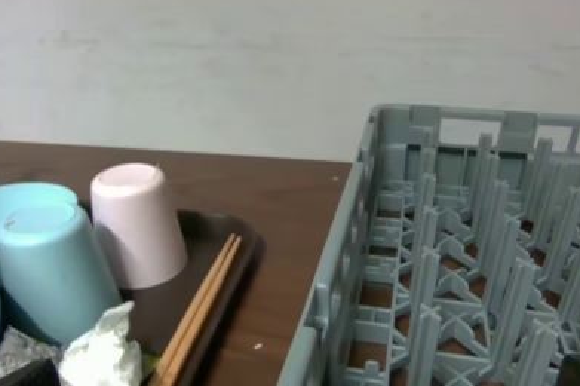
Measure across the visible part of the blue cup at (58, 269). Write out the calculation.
Real span ≈ 6.7 cm
Opposite edges: (6, 291), (101, 252)
Apparent span = √((101 - 6)² + (291 - 252)²) = 103 px
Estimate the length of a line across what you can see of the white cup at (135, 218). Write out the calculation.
Real span ≈ 10.0 cm
Opposite edges: (120, 164), (154, 284)
Apparent span = √((154 - 120)² + (284 - 164)²) = 125 px
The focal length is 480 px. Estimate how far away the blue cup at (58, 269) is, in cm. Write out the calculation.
Distance = focal length × real span / apparent span = 480 × 6.7 / 103 = 31.2 cm
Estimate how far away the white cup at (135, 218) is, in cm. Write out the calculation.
Distance = focal length × real span / apparent span = 480 × 10.0 / 125 = 38.4 cm
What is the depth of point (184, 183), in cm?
56.6
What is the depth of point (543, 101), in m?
0.548
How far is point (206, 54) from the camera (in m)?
0.583
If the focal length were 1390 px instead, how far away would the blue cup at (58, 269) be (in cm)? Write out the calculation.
Distance = focal length × real span / apparent span = 1390 × 6.7 / 103 = 90.4 cm
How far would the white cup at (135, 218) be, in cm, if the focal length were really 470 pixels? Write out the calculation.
Distance = focal length × real span / apparent span = 470 × 10.0 / 125 = 37.6 cm
